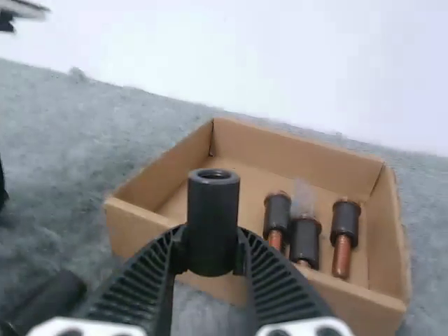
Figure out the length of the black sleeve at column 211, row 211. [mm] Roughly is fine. 38mm
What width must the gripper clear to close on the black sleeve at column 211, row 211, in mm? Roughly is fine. 18mm
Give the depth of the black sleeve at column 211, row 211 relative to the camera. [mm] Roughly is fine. 107mm
